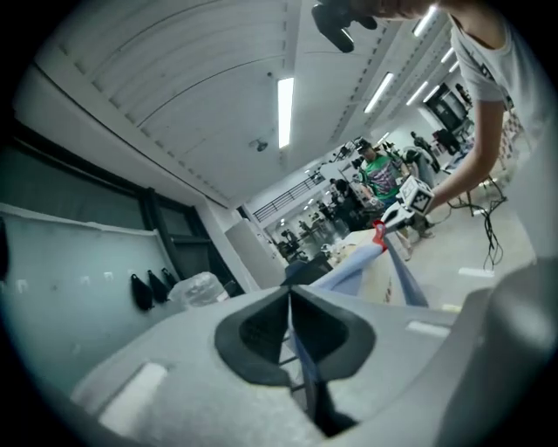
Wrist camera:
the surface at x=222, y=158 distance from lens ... 202.5 centimetres
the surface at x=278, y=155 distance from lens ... 293.0 centimetres
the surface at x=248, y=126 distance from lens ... 173.8 centimetres
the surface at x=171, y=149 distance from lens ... 124.4 centimetres
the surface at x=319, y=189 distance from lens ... 418.9 centimetres
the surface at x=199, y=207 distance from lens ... 199.2 centimetres
